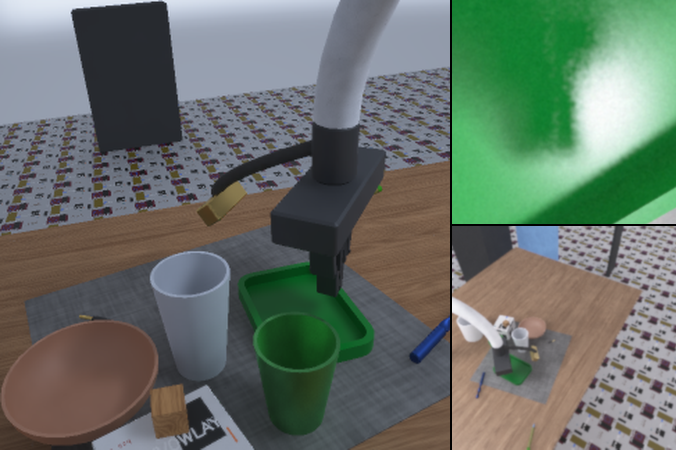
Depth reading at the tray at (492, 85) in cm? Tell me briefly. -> Depth: 12.4 cm.
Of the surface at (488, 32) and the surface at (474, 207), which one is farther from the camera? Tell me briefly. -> The surface at (474, 207), by depth.
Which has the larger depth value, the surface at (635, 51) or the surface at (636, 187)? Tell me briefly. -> the surface at (636, 187)
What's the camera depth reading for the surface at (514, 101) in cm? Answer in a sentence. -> It's roughly 12.8 cm from the lens.
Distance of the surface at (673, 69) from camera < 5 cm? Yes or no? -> no
